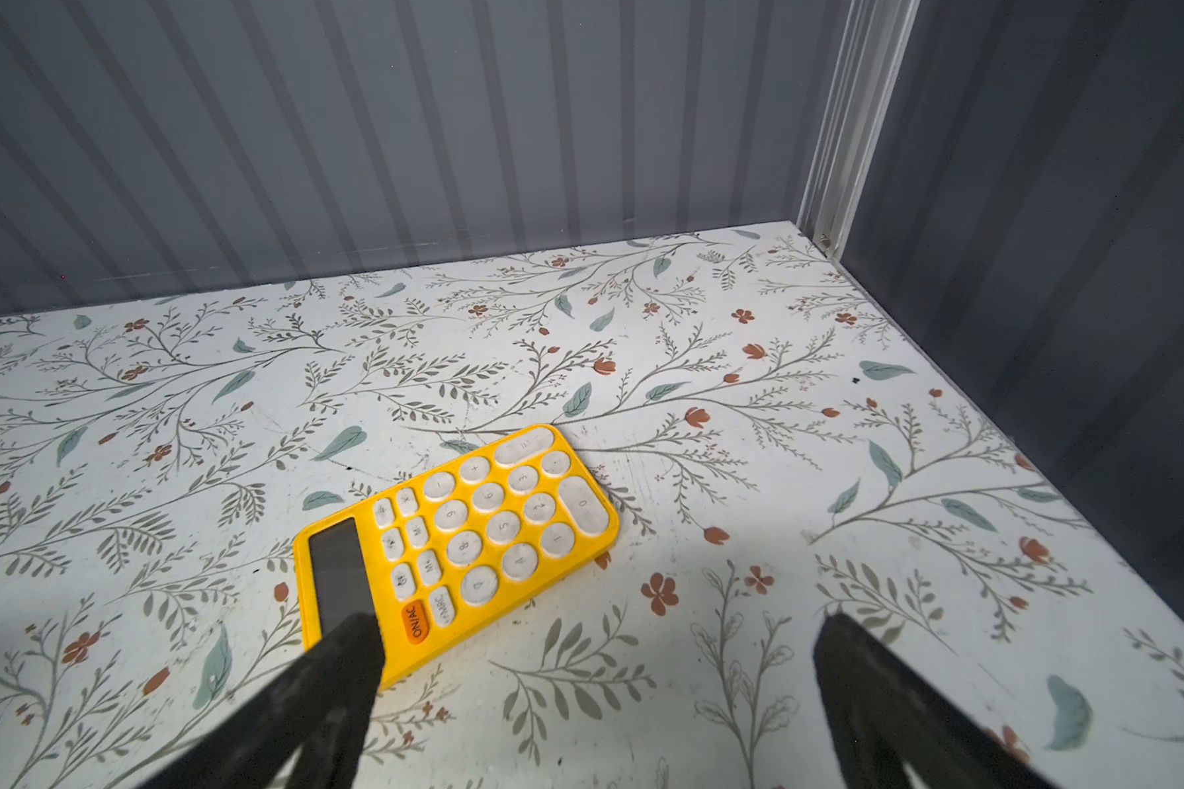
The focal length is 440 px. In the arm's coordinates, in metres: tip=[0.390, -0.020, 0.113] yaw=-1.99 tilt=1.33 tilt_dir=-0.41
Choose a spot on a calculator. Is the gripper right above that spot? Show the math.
Calculator: pixel (448, 548)
Going straight down, the gripper lands at: (607, 761)
Offset right in the image ≈ -0.072 m
Offset up in the image ≈ 0.072 m
Image right, in the arm's axes = (cos(yaw), sin(yaw)) = (cos(-1.99), sin(-1.99)) = (-0.407, -0.913)
Image up, in the arm's axes = (-sin(yaw), cos(yaw)) = (0.913, -0.407)
Move = offset right * image right + offset up * image up = -0.072 * (-0.407, -0.913) + 0.072 * (0.913, -0.407) = (0.095, 0.036) m
New position = tip + move = (0.390, -0.020) + (0.095, 0.036) = (0.485, 0.016) m
Length of the move = sqrt(0.095^2 + 0.036^2) = 0.102 m
Lined up (within 0.02 m)? 0.102 >= 0.02, so no
